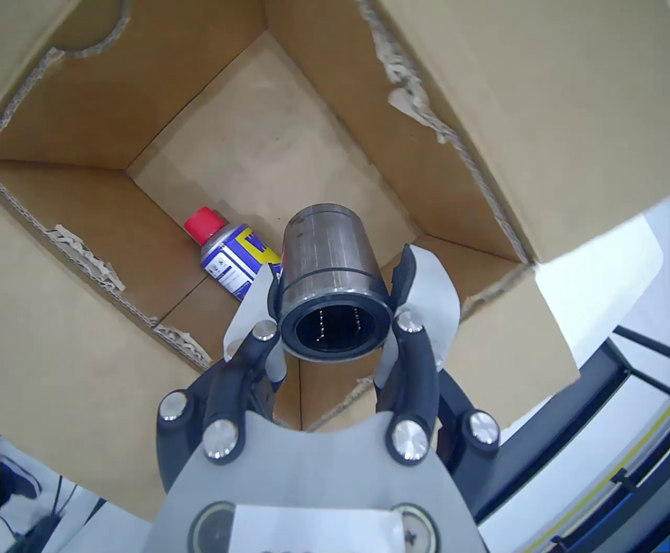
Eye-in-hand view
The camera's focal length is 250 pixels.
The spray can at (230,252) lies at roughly 9.9 inches from the camera.
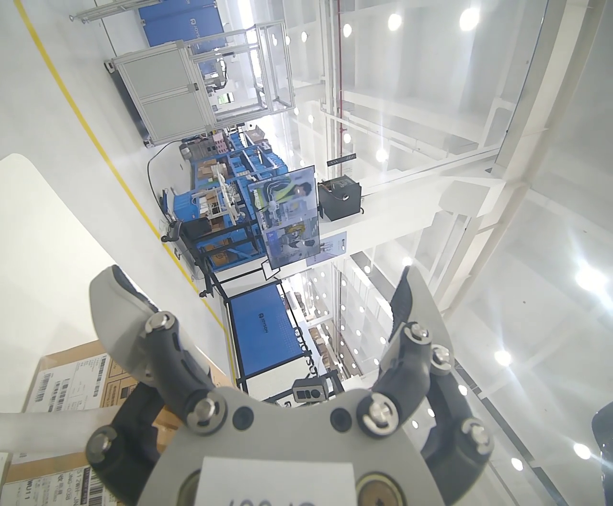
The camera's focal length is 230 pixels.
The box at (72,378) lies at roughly 9.4 inches from the camera.
